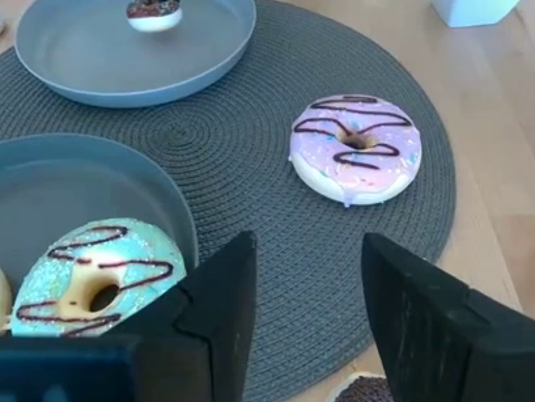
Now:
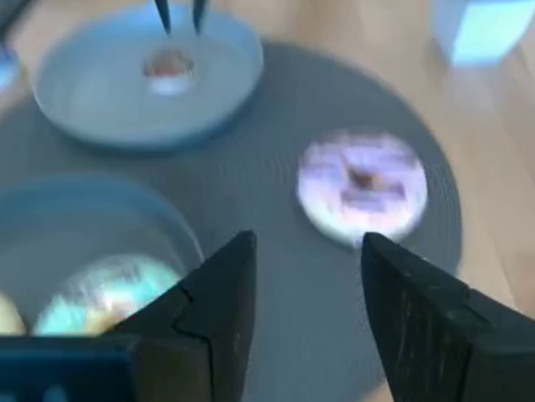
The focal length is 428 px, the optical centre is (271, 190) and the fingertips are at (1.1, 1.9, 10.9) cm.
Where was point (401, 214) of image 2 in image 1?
[395, 173]
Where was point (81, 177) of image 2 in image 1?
[65, 133]
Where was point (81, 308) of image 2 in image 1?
[67, 268]
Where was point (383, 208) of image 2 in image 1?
[378, 168]
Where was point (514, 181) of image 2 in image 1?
[509, 144]
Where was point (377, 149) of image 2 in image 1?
[371, 110]
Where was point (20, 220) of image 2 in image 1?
[3, 179]
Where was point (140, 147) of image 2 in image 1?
[126, 103]
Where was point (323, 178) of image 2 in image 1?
[316, 138]
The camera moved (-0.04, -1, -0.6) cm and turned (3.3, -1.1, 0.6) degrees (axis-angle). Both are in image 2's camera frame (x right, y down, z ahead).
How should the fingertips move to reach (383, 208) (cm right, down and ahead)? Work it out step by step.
Match in image 1: (378, 168)
Lens distortion: small
Without the rotation = (378, 168) rotated by (-3.3, 1.1, -0.6) degrees = (387, 191)
Shift in y = 191 − 208 = -17 px
Pixels from centre = 191 − 190 = 1 px
Depth = (focal length × move down − pixels from centre × move ahead) / shift = (428 × (-1) − 1 × (-0.6)) / (-17) = (-428 − (-0.6)) / (-17) = -427.4 / (-17) = 25.1 cm
Right of the camera = (x − centre x) × depth / focal length = (383 − 271) × 25.1 / 428 = 6.6 cm
Down from the camera = (y − centre y) × depth / focal length = (208 − 190) × 25.1 / 428 = 1.1 cm
Offset = (right, down, depth) − fingertips = (6.6, 1.1, 25.1) − (1.1, 1.9, 10.9) = (5.5, -0.8, 14.2) cm
Is that point where the fingertips would close? no
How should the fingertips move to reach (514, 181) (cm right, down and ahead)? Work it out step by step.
Match in image 1: (509, 144)
Lens distortion: small
Without the rotation = (509, 144) rotated by (-3.3, 1.1, -0.6) degrees = (518, 166)
Shift in y = 166 − 181 = -15 px
Pixels from centre = 166 − 190 = -24 px
Depth = (focal length × move down − pixels from centre × move ahead) / shift = (428 × (-1) − (-24) × (-0.6)) / (-15) = (-428 − 14.4) / (-15) = -442.4 / (-15) = 29.5 cm
Right of the camera ≈ 16.9 cm
Down from the camera ≈ -0.6 cm
Offset = (right, down, depth) − fingertips = (16.9, -0.6, 29.5) − (1.1, 1.9, 10.9) = (15.8, -2.5, 18.6) cm
Is that point where the fingertips would close? no
